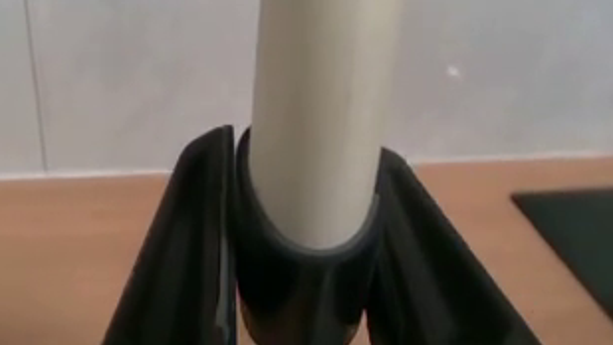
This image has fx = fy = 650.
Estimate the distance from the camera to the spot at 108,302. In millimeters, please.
roughly 515 millimetres
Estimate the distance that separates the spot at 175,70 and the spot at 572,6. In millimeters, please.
roughly 463 millimetres
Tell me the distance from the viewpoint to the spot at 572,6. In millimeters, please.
roughly 775 millimetres
